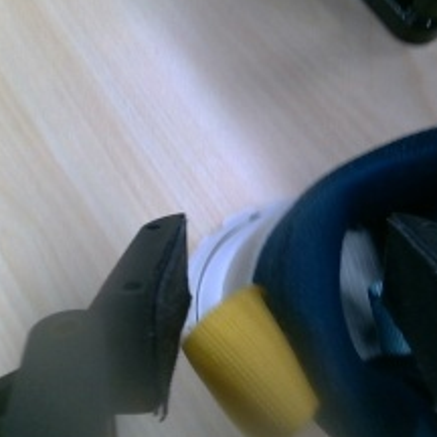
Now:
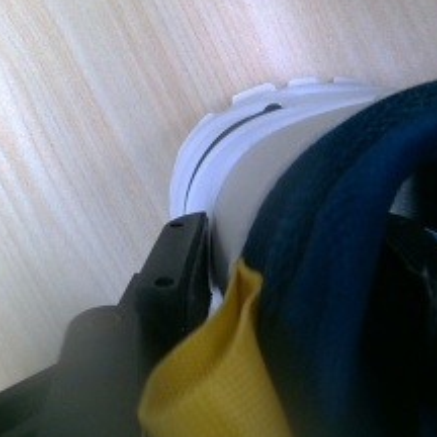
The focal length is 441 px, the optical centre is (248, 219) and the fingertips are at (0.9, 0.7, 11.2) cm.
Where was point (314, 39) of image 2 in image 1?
[278, 172]
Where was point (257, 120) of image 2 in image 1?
[243, 229]
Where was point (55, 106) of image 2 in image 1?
[75, 253]
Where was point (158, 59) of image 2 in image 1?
[159, 204]
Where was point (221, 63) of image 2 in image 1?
[209, 200]
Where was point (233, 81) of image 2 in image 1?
[221, 213]
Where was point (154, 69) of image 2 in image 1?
[156, 212]
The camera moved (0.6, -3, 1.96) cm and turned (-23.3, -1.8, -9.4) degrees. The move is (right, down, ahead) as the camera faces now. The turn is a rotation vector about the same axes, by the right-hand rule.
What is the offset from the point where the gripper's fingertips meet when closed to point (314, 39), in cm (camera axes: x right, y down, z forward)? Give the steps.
Match in image 1: (278, 172)
Lens distortion: small
With the camera's turn undone = (278, 172) rotated by (23.3, 1.8, 9.4) degrees = (322, -21)
Disparity in y = -21 - 39 = -60 px
Pixels from centre = -21 - 219 = -240 px
Depth = (focal length * move down - pixels from centre * move ahead) / disparity = (441 * (-3) - (-240) * 1.96) / (-60) = (-1323 - (-470.4)) / (-60) = -852.6 / (-60) = 14.2 cm
Right of the camera = (x - centre x) * depth / focal length = (314 - 248) * 14.2 / 441 = 2.1 cm
Down from the camera = (y - centre y) * depth / focal length = (39 - 219) * 14.2 / 441 = -5.8 cm
Offset = (right, down, depth) - fingertips = (2.1, -5.8, 14.2) - (0.9, 0.7, 11.2) = (1.2, -6.5, 3.0) cm
Between the fingers? no
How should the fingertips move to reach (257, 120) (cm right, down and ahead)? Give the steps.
Match in image 1: (243, 229)
Lens distortion: small
With the camera's turn undone = (243, 229) rotated by (23.3, 1.8, 9.4) degrees = (271, 42)
Disparity in y = 42 - 120 = -78 px
Pixels from centre = 42 - 219 = -177 px
Depth = (focal length * move down - pixels from centre * move ahead) / disparity = (441 * (-3) - (-177) * 1.96) / (-78) = (-1323 - (-346.92)) / (-78) = -976.08 / (-78) = 12.5 cm
Right of the camera = (x - centre x) * depth / focal length = (257 - 248) * 12.5 / 441 = 0.3 cm
Down from the camera = (y - centre y) * depth / focal length = (120 - 219) * 12.5 / 441 = -2.8 cm
Offset = (right, down, depth) - fingertips = (0.3, -2.8, 12.5) - (0.9, 0.7, 11.2) = (-0.6, -3.5, 1.3) cm
Between the fingers? no
